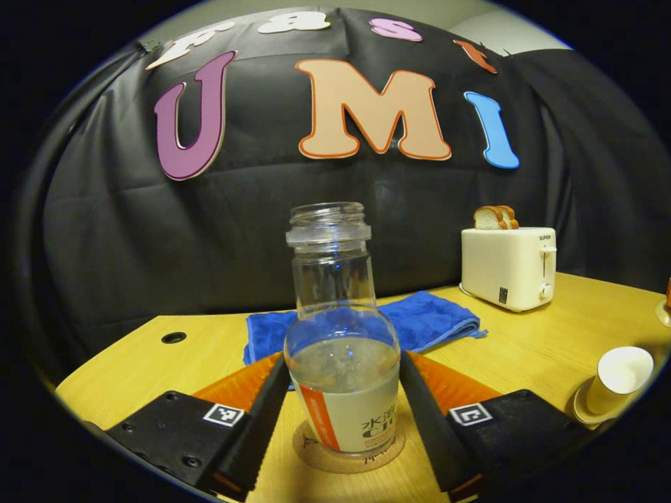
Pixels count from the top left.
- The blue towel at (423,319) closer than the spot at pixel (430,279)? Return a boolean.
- true
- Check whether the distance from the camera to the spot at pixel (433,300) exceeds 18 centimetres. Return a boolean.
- true
